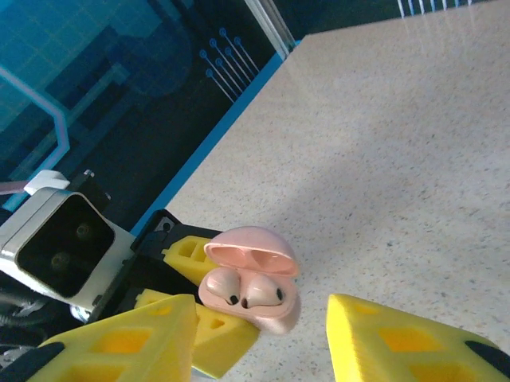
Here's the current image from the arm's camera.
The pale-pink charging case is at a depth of 14.2 centimeters.
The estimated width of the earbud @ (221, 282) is 1.5 centimeters.
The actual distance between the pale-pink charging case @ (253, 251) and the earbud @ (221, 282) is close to 2.1 centimeters.
